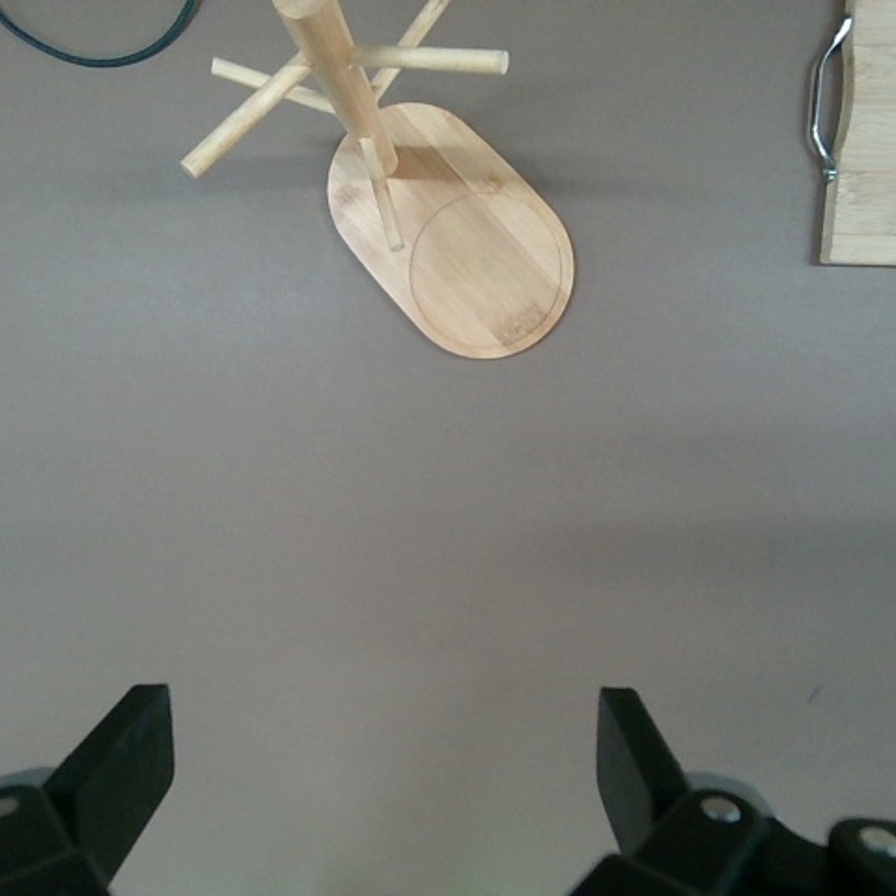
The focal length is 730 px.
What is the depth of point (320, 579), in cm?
62.3
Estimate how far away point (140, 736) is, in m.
0.14
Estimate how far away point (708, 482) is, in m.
0.59
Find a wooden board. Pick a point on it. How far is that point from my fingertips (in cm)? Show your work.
Where the fingertips would meet: at (384, 729), depth: about 16.4 cm
Wooden board: at (480, 275), depth: about 56.9 cm
Ahead = object depth - fingertip depth = 56.9 - 16.4 = 40.5 cm
Right of the fingertips: about 5.0 cm
Down from the fingertips: about -20.4 cm
Straight-line distance = sqrt(ahead^2 + right^2 + down^2) = sqrt(40.5^2 + 5.0^2 + (-20.4)^2) = 45.6 cm
